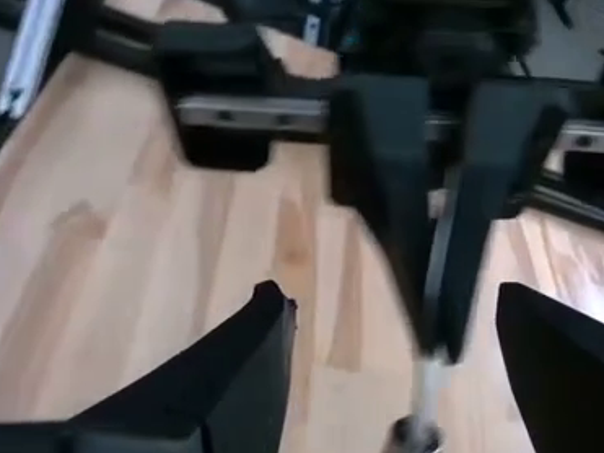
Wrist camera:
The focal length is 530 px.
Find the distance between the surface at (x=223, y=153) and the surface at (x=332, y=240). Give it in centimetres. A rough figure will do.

33 cm

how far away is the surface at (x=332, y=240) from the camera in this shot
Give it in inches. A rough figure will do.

20 in

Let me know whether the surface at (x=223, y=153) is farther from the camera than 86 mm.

yes

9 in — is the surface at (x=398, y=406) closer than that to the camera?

no

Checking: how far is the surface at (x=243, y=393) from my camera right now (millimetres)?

72 mm

